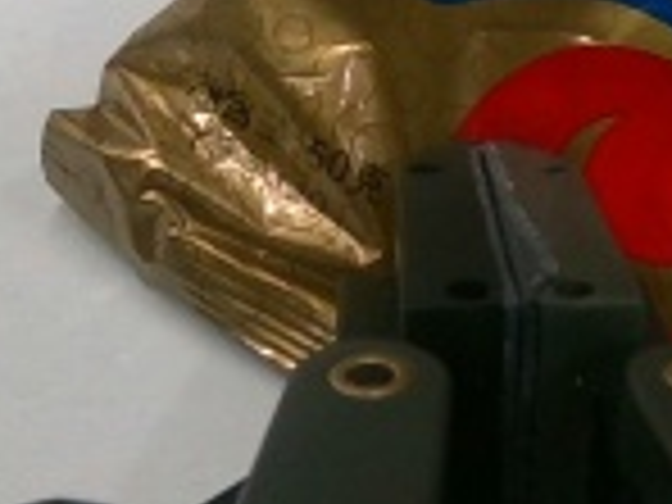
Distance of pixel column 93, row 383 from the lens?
~11.3cm

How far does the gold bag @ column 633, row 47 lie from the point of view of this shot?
~9.1cm

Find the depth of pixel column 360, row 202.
~9.7cm

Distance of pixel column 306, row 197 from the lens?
~9.8cm

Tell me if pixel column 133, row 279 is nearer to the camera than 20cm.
yes

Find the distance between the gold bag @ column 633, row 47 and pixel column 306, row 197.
~3.4cm

